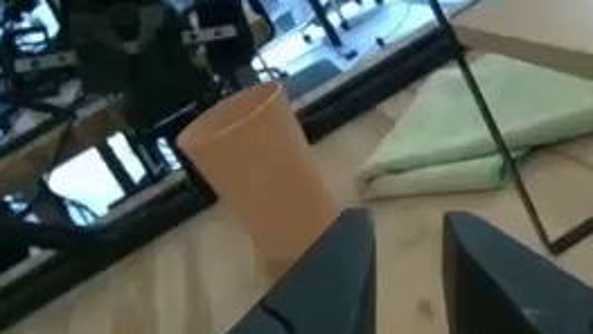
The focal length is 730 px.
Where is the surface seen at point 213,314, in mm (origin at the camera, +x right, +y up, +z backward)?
(-60, -109, -562)

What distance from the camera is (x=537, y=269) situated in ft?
0.274

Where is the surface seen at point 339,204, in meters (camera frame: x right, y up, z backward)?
(0.037, -0.030, -0.613)

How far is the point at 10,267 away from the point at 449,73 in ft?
1.842

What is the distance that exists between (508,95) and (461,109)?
1.82 inches

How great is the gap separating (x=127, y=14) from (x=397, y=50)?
37.9 centimetres

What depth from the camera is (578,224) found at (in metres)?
0.420

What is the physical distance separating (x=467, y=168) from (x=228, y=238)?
0.245 m

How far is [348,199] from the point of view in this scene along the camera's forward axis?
614mm

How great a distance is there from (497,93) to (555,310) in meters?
0.544

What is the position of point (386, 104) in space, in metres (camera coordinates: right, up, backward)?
(0.097, 0.066, -0.769)

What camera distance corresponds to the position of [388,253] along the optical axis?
0.501 m

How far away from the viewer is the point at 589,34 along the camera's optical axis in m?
0.254

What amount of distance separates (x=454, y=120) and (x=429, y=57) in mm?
219

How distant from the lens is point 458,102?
62.4 centimetres

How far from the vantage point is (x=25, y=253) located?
88.8 cm

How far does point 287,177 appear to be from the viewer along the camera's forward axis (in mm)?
541

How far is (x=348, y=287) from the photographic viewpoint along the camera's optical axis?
7.9cm
